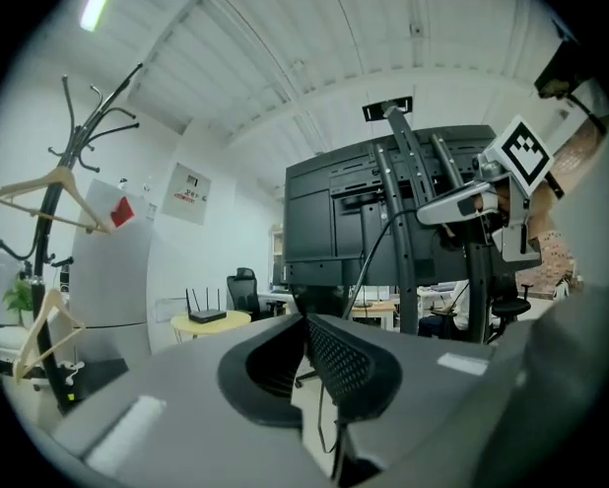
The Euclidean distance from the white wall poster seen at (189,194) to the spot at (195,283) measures 0.95m.
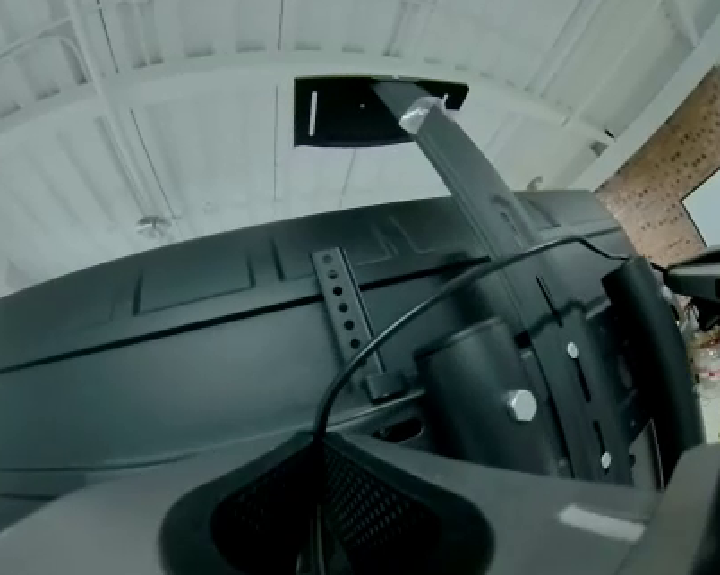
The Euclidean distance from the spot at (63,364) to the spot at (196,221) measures 1.90m.
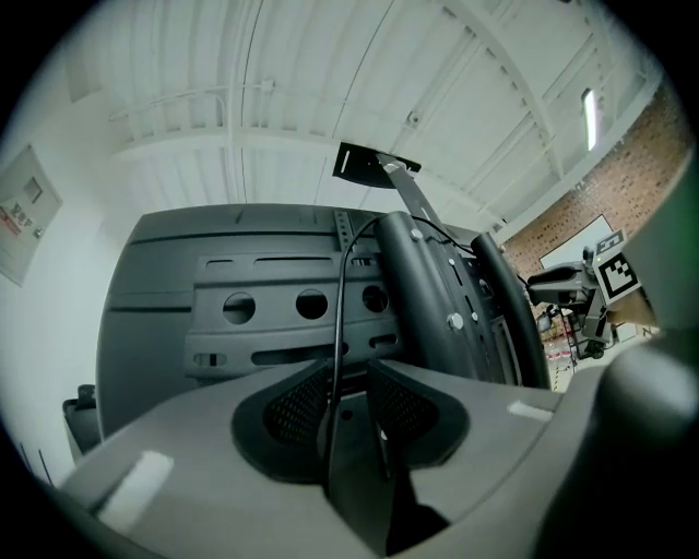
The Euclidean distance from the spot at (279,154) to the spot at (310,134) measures 0.33m.
